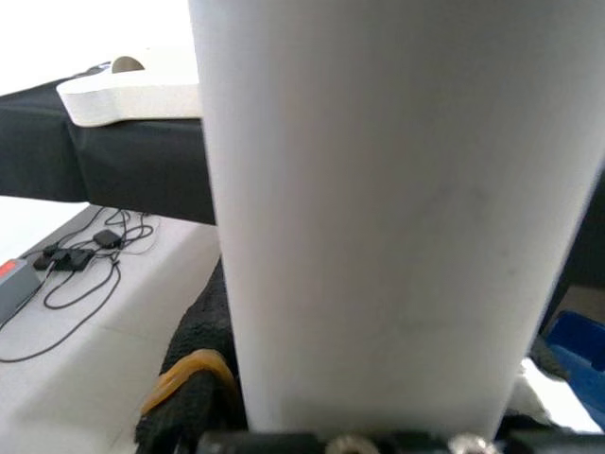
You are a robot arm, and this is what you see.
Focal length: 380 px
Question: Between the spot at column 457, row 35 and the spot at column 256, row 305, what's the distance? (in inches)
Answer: 1.9 inches

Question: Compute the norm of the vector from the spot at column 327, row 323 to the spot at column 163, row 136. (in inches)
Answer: 14.0 inches

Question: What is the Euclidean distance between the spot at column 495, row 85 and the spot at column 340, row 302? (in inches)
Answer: 1.4 inches

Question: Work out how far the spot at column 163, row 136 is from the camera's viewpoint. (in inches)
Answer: 14.7 inches

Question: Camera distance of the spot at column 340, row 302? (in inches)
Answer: 2.3 inches

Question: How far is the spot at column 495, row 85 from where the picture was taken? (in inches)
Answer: 1.8 inches

